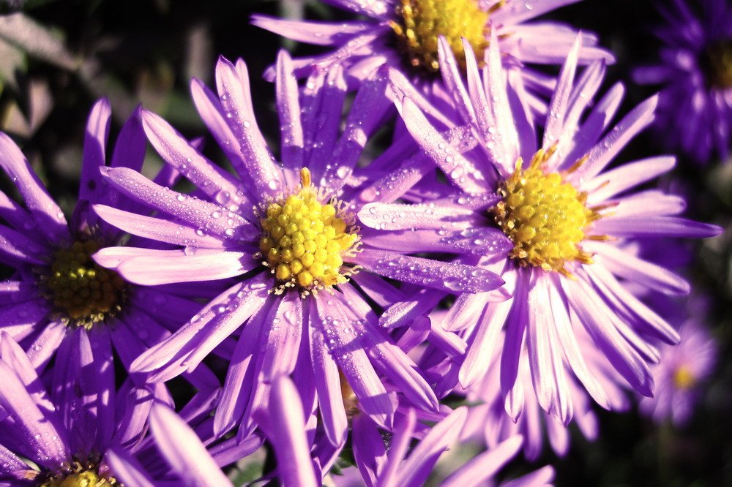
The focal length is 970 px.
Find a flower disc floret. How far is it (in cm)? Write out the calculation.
Position in the image: (544, 217)
Opposite edges: (519, 159), (569, 274)
Span in pixels = sqrt((569 - 519)^2 + (274 - 159)^2) = 125 px
Physical span: about 1.3 cm
Distance = focal length * physical span / span in pixels = 970 * 1.3 / 125 = 10.1 cm
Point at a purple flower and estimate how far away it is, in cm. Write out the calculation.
Position in the image: (282, 251)
Opposite edges: (200, 82), (387, 427)
Span in pixels = sqrt((387 - 200)^2 + (427 - 82)^2) = 392 px
Physical span: about 3.7 cm
Distance = focal length * physical span / span in pixels = 970 * 3.7 / 392 = 9.2 cm
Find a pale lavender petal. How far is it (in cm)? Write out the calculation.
Position in the image: (181, 205)
Opposite edges: (104, 172), (255, 236)
Span in pixels = sqrt((255 - 104)^2 + (236 - 172)^2) = 164 px
Physical span: about 1.5 cm
Distance = focal length * physical span / span in pixels = 970 * 1.5 / 164 = 8.9 cm
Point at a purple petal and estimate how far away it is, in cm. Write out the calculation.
Position in the image: (429, 271)
Opposite edges: (353, 258), (501, 284)
Span in pixels = sqrt((501 - 353)^2 + (284 - 258)^2) = 150 px
Physical span: about 1.4 cm
Distance = focal length * physical span / span in pixels = 970 * 1.4 / 150 = 9.1 cm
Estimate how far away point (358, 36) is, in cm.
10.4
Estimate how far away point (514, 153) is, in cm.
10.2
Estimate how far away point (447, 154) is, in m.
0.090
